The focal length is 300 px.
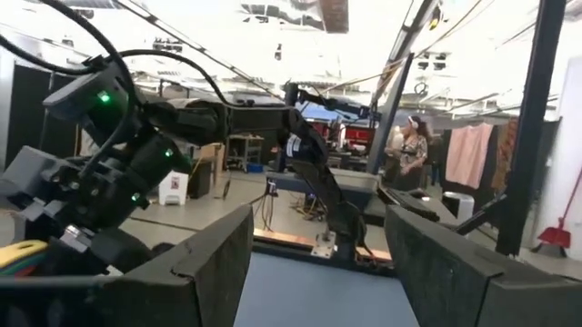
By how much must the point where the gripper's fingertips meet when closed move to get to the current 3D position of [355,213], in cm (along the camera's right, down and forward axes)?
(14.3, 9.8, 62.6)

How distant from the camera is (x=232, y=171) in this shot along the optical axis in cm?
611.2

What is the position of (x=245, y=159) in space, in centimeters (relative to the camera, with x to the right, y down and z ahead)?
(-98.1, -14.0, 596.0)

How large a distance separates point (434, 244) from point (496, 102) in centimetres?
531.0

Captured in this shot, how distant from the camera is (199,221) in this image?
3536mm

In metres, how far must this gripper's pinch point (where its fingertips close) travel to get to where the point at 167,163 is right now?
0.269

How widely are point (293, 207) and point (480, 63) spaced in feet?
11.706

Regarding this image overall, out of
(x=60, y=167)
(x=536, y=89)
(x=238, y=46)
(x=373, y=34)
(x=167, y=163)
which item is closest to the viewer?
(x=60, y=167)

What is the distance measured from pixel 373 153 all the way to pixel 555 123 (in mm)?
3626

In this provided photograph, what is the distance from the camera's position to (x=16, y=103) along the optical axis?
429.4cm

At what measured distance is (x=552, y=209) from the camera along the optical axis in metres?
3.411

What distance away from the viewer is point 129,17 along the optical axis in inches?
163.58

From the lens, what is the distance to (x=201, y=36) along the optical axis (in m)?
4.734

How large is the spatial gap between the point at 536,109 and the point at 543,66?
0.293 feet

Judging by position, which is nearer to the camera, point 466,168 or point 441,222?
point 441,222

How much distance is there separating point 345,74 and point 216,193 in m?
2.982

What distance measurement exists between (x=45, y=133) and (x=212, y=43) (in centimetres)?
298.8

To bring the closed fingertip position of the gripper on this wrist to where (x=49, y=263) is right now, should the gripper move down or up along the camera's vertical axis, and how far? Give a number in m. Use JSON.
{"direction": "down", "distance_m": 0.067}

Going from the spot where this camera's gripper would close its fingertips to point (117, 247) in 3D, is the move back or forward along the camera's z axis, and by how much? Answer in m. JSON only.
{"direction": "forward", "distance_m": 0.139}

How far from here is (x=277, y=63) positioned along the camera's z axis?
5047 millimetres

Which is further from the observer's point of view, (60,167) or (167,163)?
(167,163)

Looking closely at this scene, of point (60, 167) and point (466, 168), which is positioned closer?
point (60, 167)

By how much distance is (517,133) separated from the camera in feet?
2.124

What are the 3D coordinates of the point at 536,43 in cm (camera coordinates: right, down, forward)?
(51.8, -26.2, 62.0)

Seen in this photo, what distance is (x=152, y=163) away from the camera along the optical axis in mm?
316

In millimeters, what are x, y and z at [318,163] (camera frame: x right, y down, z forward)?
(49, -5, 578)

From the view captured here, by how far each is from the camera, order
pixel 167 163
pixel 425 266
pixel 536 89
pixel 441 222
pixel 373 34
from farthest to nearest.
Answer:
pixel 373 34, pixel 441 222, pixel 536 89, pixel 167 163, pixel 425 266
